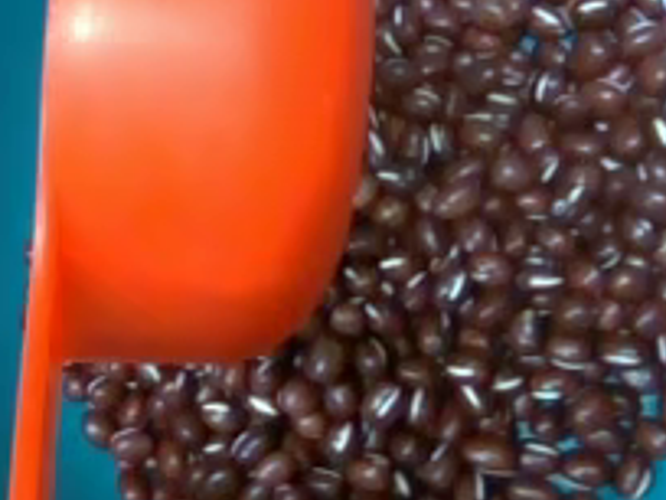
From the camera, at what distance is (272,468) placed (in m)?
0.182

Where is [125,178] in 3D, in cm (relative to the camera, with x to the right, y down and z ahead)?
(-1.8, -0.6, 9.0)

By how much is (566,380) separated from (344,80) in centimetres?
9.9

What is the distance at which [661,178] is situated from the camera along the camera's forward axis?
18.6cm

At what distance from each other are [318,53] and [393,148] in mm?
94

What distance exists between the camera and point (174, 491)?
18.7 centimetres

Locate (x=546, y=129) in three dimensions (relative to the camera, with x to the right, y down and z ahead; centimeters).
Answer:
(3.4, -2.0, 19.1)

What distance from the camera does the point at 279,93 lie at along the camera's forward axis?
0.304 feet

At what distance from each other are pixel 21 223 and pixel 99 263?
0.113m

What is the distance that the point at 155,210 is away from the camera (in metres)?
0.092

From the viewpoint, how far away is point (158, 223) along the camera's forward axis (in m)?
0.093

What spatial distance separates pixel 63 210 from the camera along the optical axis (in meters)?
0.090

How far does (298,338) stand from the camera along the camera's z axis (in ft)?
0.596

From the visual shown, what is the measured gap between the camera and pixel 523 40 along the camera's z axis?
0.659ft

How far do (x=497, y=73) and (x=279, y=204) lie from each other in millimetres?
107

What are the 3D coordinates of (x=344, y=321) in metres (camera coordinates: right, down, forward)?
(0.001, 0.012, 0.181)

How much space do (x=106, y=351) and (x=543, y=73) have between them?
0.115 m

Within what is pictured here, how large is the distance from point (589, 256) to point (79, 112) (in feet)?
0.379
